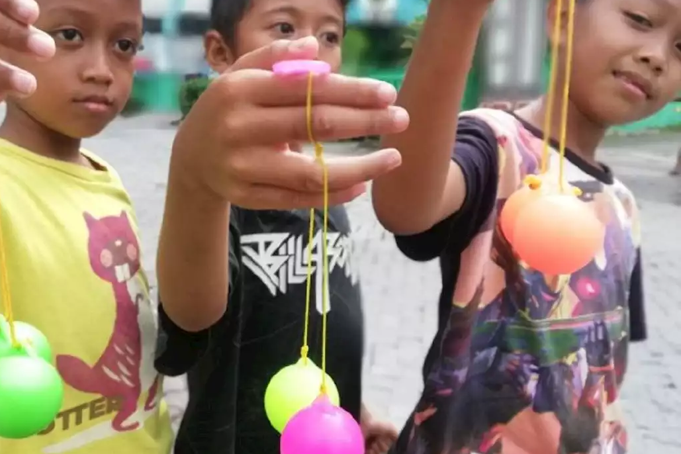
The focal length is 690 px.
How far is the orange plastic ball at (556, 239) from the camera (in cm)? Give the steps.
Edge pixels: (511, 235), (603, 235)
Real span ≈ 5.5 cm
Span in pixels = 603 - 511 = 92 px
Distance = focal length × real span / span in pixels = 690 × 5.5 / 92 = 41.2 cm
